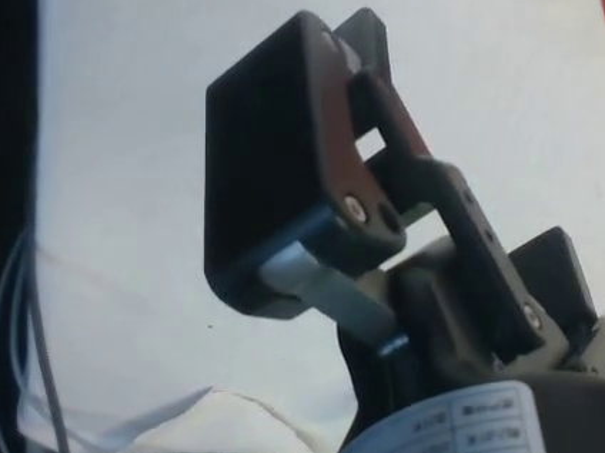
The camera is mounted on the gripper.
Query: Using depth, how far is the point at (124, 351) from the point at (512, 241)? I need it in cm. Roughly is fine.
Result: 30 centimeters.
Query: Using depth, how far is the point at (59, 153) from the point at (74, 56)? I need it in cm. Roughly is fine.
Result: 7 centimeters.
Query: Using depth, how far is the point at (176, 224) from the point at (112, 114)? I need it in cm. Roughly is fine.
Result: 9 centimeters.
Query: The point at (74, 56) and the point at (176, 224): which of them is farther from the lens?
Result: The point at (176, 224).
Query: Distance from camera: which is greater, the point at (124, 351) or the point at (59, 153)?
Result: The point at (124, 351).
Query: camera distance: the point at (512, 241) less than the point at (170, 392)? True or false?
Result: True.
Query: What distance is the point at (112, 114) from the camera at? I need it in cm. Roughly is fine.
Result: 46 centimeters.
